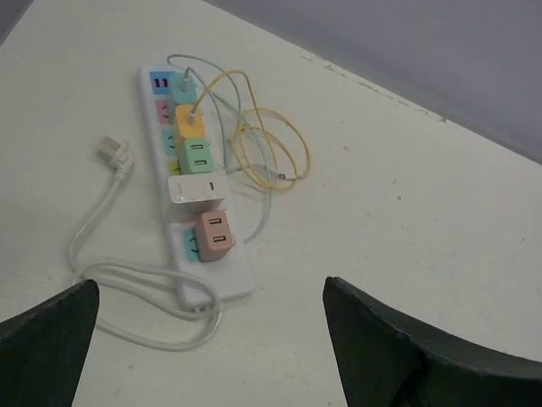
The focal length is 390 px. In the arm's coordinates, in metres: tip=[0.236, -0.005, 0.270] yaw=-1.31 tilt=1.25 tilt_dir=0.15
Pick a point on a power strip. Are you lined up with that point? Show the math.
Power strip: pixel (230, 275)
Going straight down, the gripper lands at: (140, 340)
Error right in the picture ≈ 0.085 m
Error up in the picture ≈ 0.066 m
Picture right, in the arm's axes = (cos(yaw), sin(yaw)) = (cos(-1.31), sin(-1.31)) = (0.258, -0.966)
Picture up, in the arm's axes = (-sin(yaw), cos(yaw)) = (0.966, 0.258)
Move = error right × picture right + error up × picture up = 0.085 × (0.258, -0.966) + 0.066 × (0.966, 0.258) = (0.086, -0.065) m
Goal = tip + move = (0.236, -0.005) + (0.086, -0.065) = (0.322, -0.070) m
Distance to move = √(0.086² + (-0.065)²) = 0.108 m
Lined up (within 0.02 m)? 0.108 ≥ 0.02, so no
